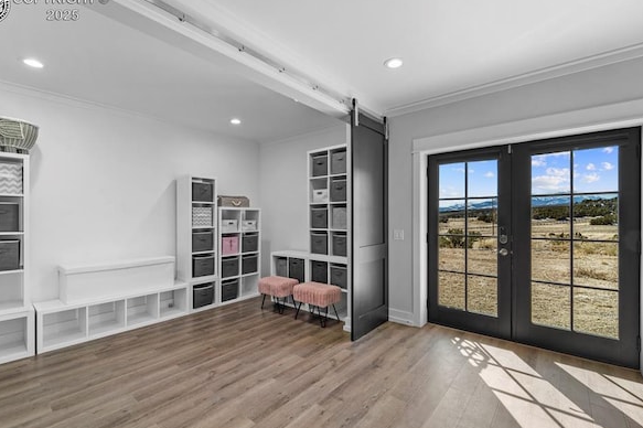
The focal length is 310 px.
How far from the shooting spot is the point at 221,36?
6.97 feet

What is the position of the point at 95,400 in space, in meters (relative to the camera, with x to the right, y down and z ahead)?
(-1.64, 1.36, 2.25)

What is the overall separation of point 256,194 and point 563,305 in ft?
15.5

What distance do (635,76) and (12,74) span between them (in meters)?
5.58

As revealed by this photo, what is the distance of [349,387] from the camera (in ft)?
7.82

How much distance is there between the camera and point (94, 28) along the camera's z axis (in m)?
2.33

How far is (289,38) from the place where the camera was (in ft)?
7.93

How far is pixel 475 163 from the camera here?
3.43 m

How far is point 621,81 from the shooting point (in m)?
2.60

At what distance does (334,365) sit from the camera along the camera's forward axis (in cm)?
275

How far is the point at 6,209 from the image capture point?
9.79 ft

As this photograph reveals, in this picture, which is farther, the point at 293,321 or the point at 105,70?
the point at 293,321

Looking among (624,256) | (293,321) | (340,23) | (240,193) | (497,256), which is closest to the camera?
(340,23)

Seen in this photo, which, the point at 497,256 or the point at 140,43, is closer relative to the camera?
the point at 140,43

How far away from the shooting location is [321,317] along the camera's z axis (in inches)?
158

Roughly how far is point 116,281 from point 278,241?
254 centimetres

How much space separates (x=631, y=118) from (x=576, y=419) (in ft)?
7.66

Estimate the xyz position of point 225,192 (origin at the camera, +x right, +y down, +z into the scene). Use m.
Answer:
(-1.62, -0.36, 5.30)

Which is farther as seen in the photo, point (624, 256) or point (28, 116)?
point (28, 116)

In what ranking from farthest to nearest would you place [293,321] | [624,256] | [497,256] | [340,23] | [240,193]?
[240,193], [293,321], [497,256], [624,256], [340,23]

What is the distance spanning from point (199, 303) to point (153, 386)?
2037mm

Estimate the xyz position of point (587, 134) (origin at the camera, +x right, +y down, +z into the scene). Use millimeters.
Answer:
(2398, -718, 2799)

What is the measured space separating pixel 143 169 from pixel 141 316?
6.41 feet
